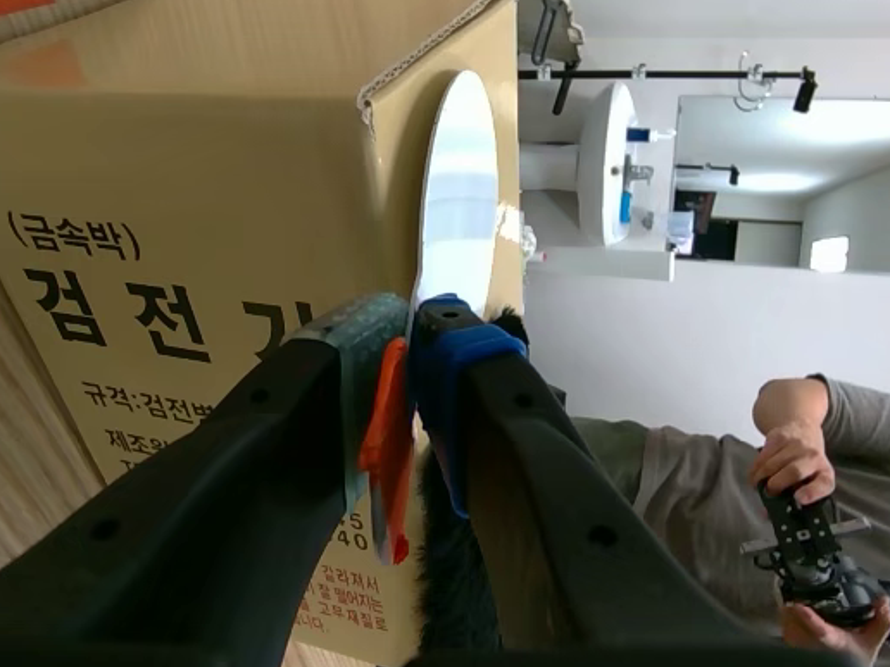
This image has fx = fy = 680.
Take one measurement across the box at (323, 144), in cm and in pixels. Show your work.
True size ≈ 13.4 cm
Edge pixels: (2, 281), (515, 64)
Size in the image = √((515 - 2)² + (281 - 64)²) = 557 px
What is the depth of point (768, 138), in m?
2.450
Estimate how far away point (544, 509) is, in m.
0.069
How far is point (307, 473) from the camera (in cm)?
8.9
